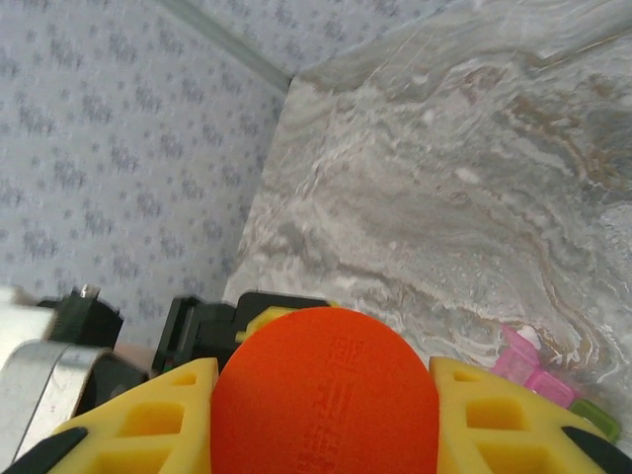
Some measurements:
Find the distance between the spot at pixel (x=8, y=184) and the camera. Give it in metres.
Around 0.559 m.

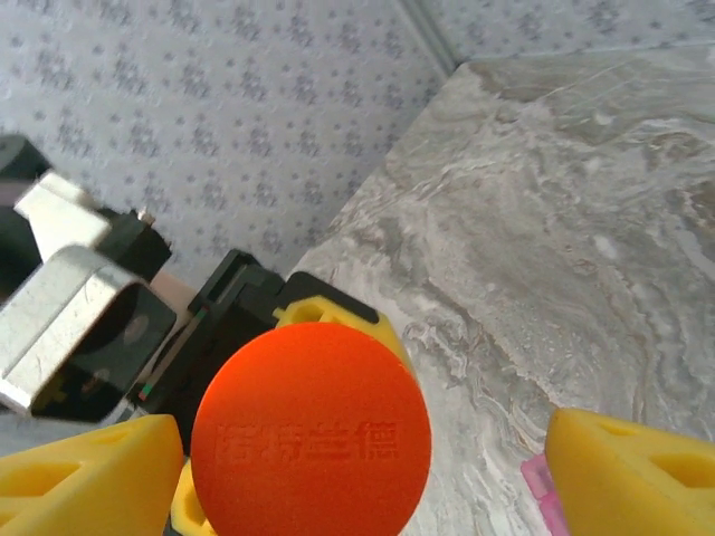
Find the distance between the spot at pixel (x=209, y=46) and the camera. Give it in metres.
Around 0.637 m.

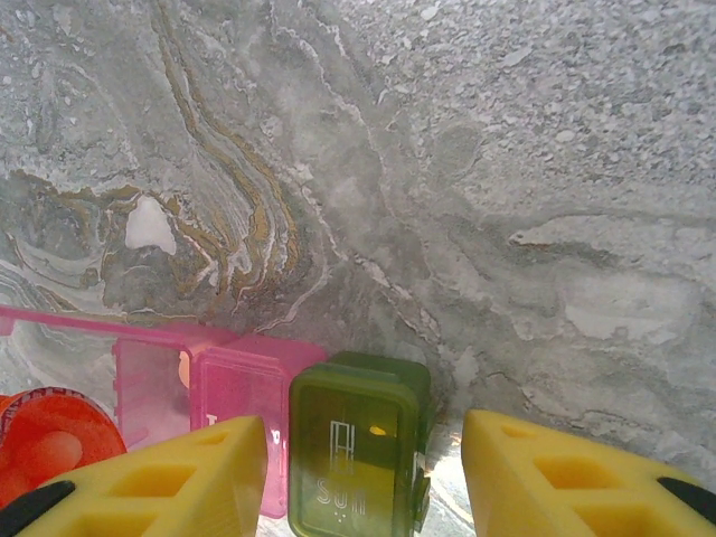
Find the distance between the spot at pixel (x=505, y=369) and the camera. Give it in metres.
Around 0.103 m.

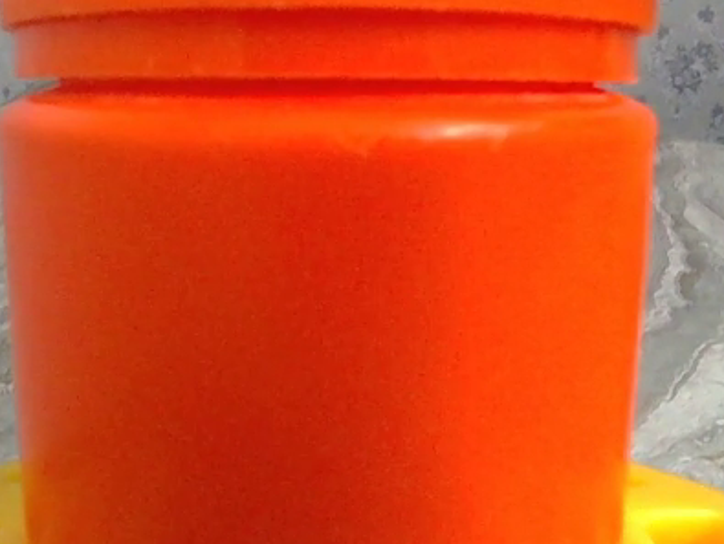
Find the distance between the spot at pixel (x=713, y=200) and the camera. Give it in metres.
Around 0.538 m.

